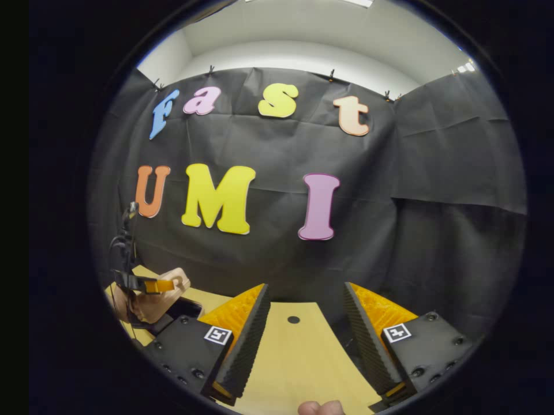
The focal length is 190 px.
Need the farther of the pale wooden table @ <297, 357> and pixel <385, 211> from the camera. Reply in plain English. Of the pale wooden table @ <297, 357> and pixel <385, 211>, the camera is farther from pixel <385, 211>.
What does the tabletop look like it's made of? Pale wood
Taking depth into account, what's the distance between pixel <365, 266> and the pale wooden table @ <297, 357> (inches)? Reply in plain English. Measured in 3D, the distance from pixel <365, 266> to the pale wooden table @ <297, 357> is 24.0 in.
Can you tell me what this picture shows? A fisheye view past two black and orange gripper jaws shows a table in front of a dark curtain decorated with colourful letters, with a hand and another gripper device off to the left.
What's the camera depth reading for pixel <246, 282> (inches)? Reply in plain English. From the lens, pixel <246, 282> is about 31.8 in away.
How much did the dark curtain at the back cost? Can't tell from the photo
